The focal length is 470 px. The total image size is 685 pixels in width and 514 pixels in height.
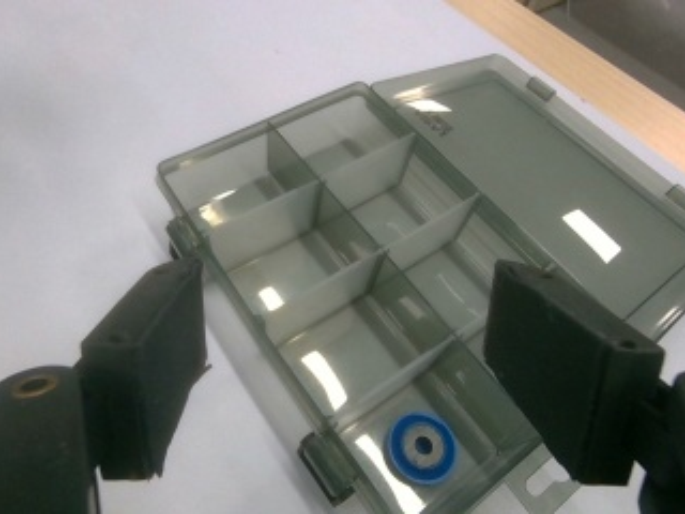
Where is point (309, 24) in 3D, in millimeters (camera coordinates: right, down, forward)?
(-26, -182, 362)

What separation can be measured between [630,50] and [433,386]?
193.0 cm

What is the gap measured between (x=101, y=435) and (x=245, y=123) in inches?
10.17

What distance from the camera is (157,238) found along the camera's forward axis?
243mm

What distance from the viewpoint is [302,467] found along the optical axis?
19.5 cm

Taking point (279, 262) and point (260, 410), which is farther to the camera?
point (279, 262)

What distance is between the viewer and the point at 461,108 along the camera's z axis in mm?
321

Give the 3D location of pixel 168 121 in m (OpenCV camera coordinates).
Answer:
(-0.112, -0.087, 0.288)

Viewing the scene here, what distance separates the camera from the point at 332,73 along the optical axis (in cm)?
33.5

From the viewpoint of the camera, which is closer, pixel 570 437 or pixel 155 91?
pixel 570 437

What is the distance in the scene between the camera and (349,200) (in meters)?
0.261

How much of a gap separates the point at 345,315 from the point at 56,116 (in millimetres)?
220

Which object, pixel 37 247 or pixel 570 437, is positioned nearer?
pixel 570 437

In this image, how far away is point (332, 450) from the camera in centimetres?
16.4

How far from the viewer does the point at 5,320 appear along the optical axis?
20.7cm

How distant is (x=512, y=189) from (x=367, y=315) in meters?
0.130

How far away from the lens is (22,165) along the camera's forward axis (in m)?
0.255
